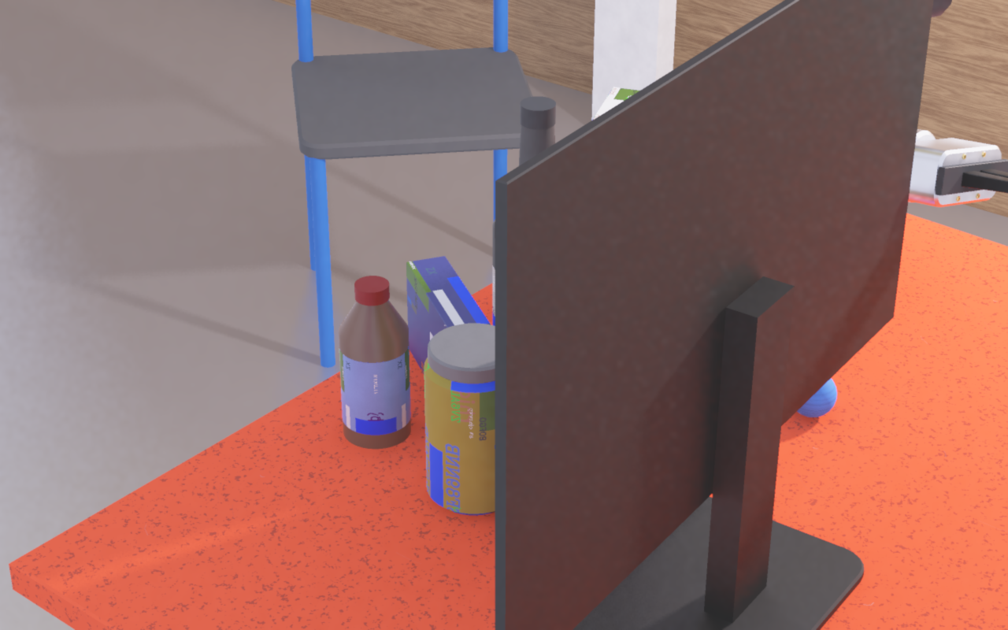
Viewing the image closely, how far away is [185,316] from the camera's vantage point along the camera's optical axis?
11.979ft

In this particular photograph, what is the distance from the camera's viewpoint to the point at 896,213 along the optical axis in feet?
5.029

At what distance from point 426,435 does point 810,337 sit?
0.328 meters

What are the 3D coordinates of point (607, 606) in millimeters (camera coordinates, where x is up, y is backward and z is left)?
(-225, -1435, -80)

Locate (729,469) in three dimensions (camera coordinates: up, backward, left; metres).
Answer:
(-0.113, -1.355, -0.165)

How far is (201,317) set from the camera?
143.65 inches

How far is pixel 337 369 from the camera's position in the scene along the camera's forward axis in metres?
3.483

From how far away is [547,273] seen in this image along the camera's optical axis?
107.1 centimetres

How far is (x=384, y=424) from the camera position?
5.334 ft

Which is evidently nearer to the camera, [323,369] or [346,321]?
[346,321]

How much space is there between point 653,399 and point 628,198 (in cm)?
17.3

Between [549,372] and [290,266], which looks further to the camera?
[290,266]

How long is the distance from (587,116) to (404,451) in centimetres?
293.4

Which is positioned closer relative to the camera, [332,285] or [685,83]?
[685,83]

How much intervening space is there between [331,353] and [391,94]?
496 millimetres

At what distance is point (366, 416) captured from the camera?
1.621 metres

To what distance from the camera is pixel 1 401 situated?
3.385 m
